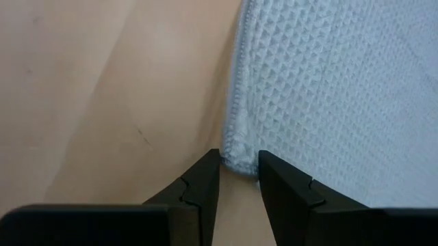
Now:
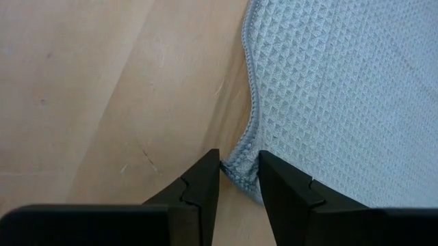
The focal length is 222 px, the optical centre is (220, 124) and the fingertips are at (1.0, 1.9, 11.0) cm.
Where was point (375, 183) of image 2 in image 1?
[374, 172]
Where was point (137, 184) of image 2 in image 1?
[132, 164]
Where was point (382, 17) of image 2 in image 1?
[389, 1]
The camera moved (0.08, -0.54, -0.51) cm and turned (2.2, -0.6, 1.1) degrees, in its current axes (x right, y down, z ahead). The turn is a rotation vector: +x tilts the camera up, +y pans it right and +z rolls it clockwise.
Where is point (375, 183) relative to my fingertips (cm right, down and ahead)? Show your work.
Same point in image 1: (374, 172)
Lens distortion: small
Corrected for the turn = (374, 172) rotated by (-2.2, 0.6, -1.1) degrees = (380, 178)
Shift in x = 380 - 375 = 5 px, too small to triangulate
Depth ~ 19.6 cm
Right of the camera = (x - centre x) * depth / focal length = (375 - 220) * 19.6 / 222 = 13.7 cm
Down from the camera = (y - centre y) * depth / focal length = (183 - 124) * 19.6 / 222 = 5.2 cm
Offset = (right, down, depth) - fingertips = (13.7, 5.2, 19.6) - (1.0, 1.9, 11.0) = (12.7, 3.3, 8.6) cm
If I closed now, would that point be between the fingertips? no
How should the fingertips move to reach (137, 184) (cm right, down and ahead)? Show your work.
Same point in image 1: (132, 164)
Lens distortion: small
Corrected for the turn = (132, 164) rotated by (-2.2, 0.6, -1.1) degrees = (135, 174)
Shift in y = 174 - 184 = -10 px
Pixels from centre = 174 - 124 = 50 px
Depth = (focal length * move down - pixels from centre * move ahead) / shift = (222 * (-0.54) - 50 * (-0.51)) / (-10) = (-119.88 - (-25.5)) / (-10) = -94.38 / (-10) = 9.4 cm
Right of the camera = (x - centre x) * depth / focal length = (137 - 220) * 9.4 / 222 = -3.5 cm
Down from the camera = (y - centre y) * depth / focal length = (184 - 124) * 9.4 / 222 = 2.5 cm
Offset = (right, down, depth) - fingertips = (-3.5, 2.5, 9.4) - (1.0, 1.9, 11.0) = (-4.5, 0.6, -1.6) cm
If I closed now, would that point be between the fingertips? maybe
